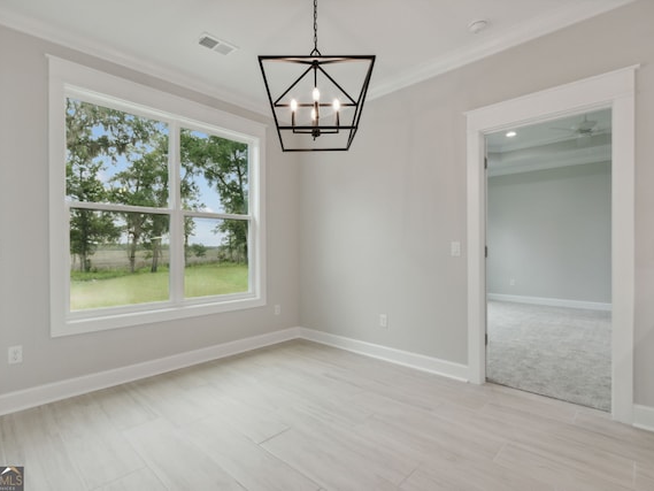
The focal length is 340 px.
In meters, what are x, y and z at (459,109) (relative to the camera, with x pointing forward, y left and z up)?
(3.09, -1.19, 1.23)

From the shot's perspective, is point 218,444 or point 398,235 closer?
point 218,444

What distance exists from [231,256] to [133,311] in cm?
118

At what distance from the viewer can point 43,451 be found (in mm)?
1916

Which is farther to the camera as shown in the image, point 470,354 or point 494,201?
point 494,201

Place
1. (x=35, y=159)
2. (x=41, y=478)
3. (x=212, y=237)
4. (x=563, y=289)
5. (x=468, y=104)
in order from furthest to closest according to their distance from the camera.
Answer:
(x=563, y=289) > (x=212, y=237) > (x=468, y=104) > (x=35, y=159) > (x=41, y=478)

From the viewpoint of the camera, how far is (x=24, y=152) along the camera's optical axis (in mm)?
2468

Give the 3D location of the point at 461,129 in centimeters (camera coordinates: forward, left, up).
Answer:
(308, -121, 105)

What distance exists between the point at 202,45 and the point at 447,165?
2390 millimetres

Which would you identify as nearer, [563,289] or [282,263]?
[282,263]

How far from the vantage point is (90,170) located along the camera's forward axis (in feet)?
9.44

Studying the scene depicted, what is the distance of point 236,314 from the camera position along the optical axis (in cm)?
383

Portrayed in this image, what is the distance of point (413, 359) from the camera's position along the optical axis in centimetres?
339

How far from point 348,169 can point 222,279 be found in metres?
1.95

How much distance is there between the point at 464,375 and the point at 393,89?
2.87 metres

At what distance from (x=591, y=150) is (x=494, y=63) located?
14.8ft

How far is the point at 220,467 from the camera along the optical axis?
1809mm

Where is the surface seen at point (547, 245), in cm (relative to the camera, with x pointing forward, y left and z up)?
(697, -447, 0)

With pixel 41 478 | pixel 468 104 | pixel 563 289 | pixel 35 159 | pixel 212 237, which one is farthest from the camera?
pixel 563 289

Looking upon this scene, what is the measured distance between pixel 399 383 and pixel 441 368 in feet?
1.60

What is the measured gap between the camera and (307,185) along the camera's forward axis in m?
4.44

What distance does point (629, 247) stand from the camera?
232cm

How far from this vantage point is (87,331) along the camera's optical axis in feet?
8.97
